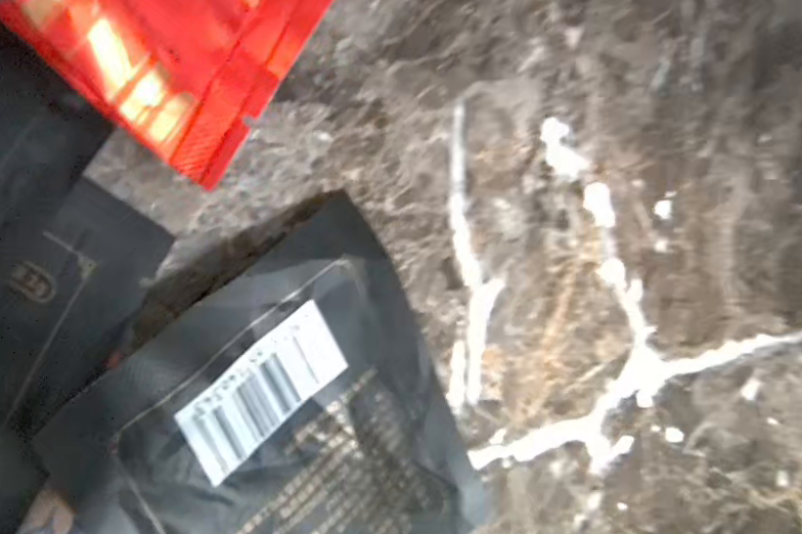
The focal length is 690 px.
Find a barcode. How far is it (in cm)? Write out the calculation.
Location: (296, 361)
Endpoints: (193, 453), (330, 331)
Apparent span = √((330 - 193)² + (453 - 331)²) = 183 px
Physical span ≈ 3.5 cm
Distance from the camera = focal length × physical span / apparent span = 690 × 3.5 / 183 = 13.2 cm
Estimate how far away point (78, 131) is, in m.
0.120
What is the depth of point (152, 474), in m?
0.124
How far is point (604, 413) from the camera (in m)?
0.197
